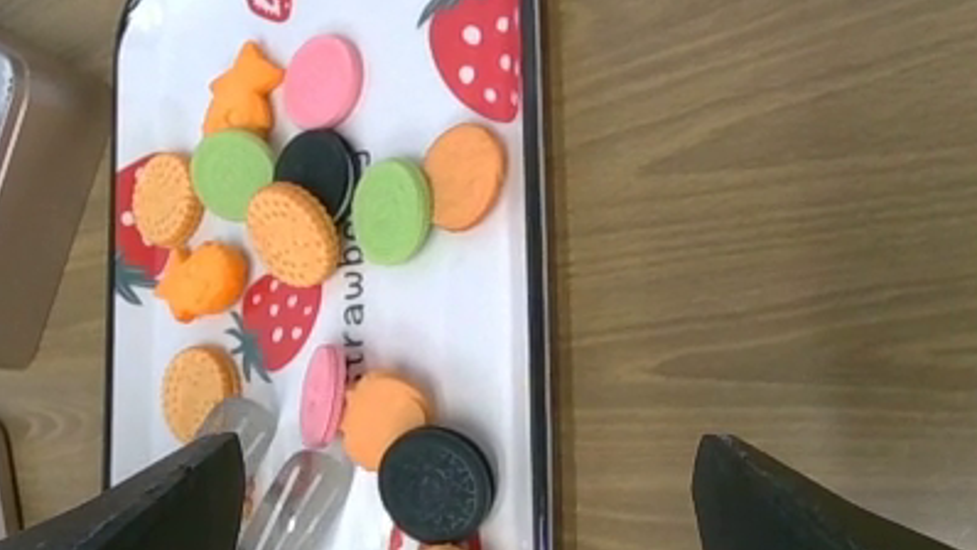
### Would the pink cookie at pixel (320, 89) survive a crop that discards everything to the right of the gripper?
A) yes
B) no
A) yes

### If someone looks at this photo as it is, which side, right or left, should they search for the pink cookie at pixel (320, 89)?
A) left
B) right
A) left

